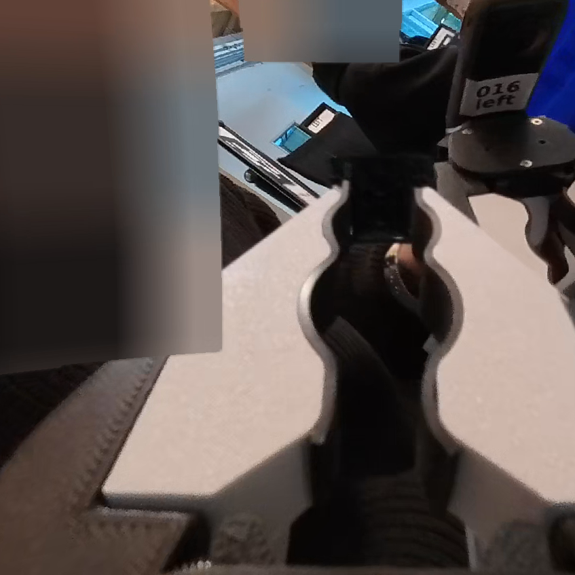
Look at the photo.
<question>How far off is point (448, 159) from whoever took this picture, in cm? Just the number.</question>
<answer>29</answer>
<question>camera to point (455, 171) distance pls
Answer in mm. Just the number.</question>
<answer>274</answer>
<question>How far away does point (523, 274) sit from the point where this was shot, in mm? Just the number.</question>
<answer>94</answer>
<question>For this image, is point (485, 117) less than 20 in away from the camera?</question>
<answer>Yes.</answer>
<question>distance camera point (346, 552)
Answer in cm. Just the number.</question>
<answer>26</answer>
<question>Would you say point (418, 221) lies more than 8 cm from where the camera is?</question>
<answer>Yes.</answer>
